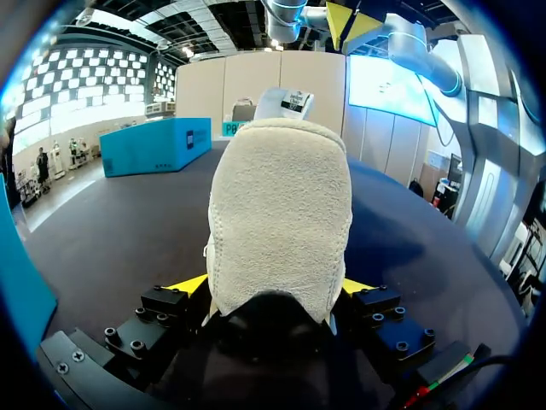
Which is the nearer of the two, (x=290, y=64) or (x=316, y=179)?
(x=316, y=179)

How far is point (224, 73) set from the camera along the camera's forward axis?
6.265 ft

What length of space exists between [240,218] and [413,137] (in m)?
2.762

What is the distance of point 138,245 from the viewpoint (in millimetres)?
166

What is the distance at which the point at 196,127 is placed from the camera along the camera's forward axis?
51.5 centimetres

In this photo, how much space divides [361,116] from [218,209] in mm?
2404

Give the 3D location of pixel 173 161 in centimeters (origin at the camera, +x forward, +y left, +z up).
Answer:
(40.4, 25.2, 12.1)

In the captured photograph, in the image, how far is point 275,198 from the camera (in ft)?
0.214

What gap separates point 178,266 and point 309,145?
0.513 feet

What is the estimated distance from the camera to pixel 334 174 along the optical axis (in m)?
0.065

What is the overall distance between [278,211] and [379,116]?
2.602 meters

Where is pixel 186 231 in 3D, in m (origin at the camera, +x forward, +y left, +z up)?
(0.203, 0.104, -0.027)

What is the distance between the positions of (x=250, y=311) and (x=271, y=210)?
0.131 feet

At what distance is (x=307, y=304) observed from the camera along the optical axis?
6.7 centimetres

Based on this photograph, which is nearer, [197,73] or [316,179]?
[316,179]

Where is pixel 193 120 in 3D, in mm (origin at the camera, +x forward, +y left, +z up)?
(475, 243, 274)

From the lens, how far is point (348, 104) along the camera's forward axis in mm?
1809

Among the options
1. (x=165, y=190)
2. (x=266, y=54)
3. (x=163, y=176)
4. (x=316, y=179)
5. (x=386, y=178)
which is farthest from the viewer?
(x=266, y=54)

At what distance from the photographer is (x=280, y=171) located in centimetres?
6.4

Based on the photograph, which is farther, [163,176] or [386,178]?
[386,178]

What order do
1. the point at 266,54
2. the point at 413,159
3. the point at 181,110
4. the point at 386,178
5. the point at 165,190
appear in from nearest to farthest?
the point at 165,190, the point at 386,178, the point at 266,54, the point at 413,159, the point at 181,110

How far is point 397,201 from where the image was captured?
32.7cm

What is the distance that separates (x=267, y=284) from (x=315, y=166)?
4.8 cm
